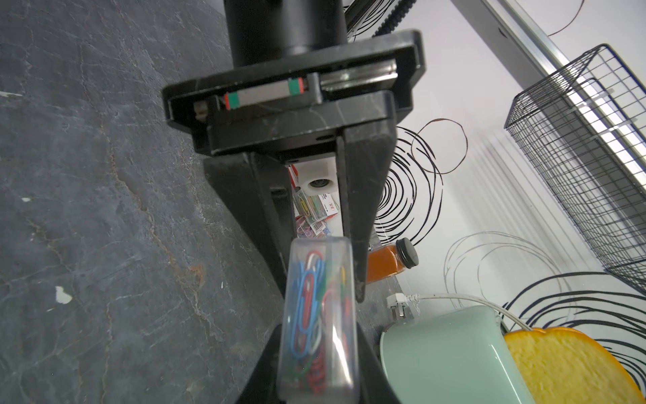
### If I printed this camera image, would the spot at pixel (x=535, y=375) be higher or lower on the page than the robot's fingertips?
Lower.

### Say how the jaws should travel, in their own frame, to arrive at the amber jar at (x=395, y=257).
4.6 inches to the right, 5.3 inches down, 8.2 inches forward.

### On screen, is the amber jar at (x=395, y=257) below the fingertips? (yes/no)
No.

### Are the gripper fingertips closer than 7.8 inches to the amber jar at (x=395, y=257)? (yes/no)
No.

